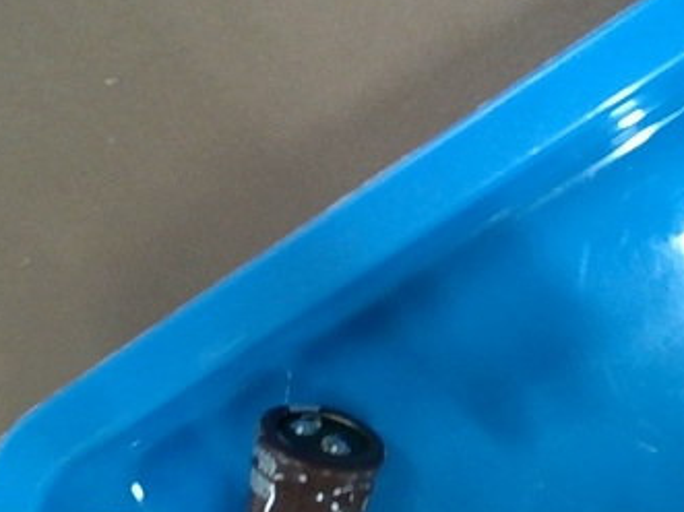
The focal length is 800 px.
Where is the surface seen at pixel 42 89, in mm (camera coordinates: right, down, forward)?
(-69, -39, 194)

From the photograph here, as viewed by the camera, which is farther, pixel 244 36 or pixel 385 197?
pixel 244 36

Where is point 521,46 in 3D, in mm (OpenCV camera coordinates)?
(39, -46, 173)

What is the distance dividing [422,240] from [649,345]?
0.06m

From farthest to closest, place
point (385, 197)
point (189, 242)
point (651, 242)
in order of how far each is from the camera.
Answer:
point (189, 242)
point (651, 242)
point (385, 197)

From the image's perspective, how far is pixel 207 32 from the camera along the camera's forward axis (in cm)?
18.4

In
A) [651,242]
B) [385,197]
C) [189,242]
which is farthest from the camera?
[189,242]

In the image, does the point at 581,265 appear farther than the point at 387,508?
No

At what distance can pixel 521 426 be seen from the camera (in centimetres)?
18.8

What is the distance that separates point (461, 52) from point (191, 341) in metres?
0.09

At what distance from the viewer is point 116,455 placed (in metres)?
0.19

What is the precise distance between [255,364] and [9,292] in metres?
0.07

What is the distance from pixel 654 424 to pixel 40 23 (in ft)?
0.56

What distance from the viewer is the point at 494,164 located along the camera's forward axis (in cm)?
14.7

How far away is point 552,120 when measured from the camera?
144 millimetres

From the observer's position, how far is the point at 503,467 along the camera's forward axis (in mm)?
190

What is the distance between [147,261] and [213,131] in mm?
36

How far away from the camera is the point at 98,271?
20.1cm

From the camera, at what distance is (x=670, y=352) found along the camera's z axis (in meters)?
0.18

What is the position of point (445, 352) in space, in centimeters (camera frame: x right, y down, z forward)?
(2.4, 2.3, 18.7)

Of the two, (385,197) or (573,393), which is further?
(573,393)

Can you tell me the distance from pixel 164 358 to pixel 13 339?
0.204ft

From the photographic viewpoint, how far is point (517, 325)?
0.18 metres
